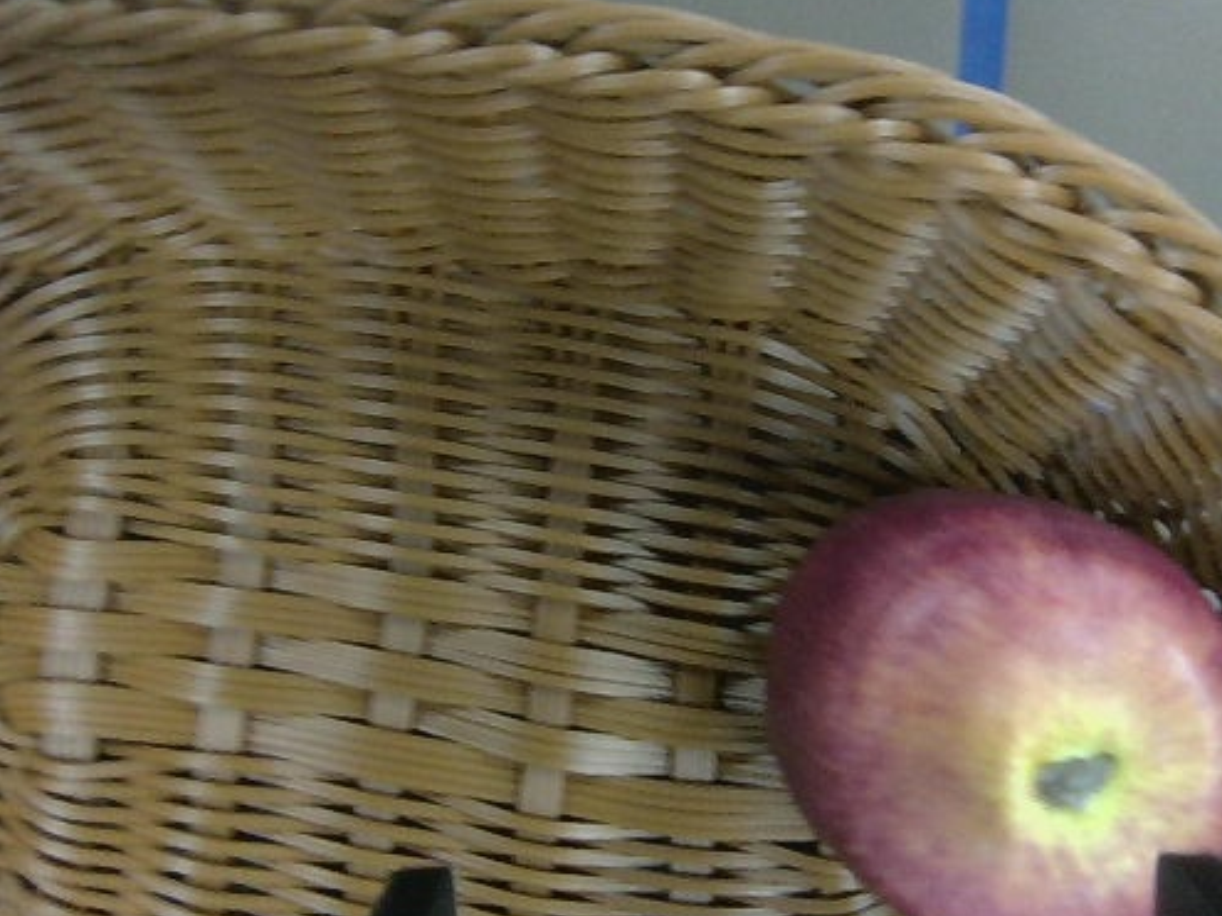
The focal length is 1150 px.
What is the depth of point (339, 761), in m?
0.23
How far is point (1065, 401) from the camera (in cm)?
20.6
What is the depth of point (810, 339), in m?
0.23
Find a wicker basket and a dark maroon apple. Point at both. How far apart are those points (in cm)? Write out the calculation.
Wicker basket: pixel (415, 349), depth ≈ 23.0 cm
Dark maroon apple: pixel (1018, 714), depth ≈ 16.4 cm
Difference in the image plane ≈ 11.9 cm
Depth difference = 23.0 - 16.4 = 6.6 cm
Total distance = √(difference in the image plane² + depth difference²) = √(11.9² + 6.6²) = 13.6 cm
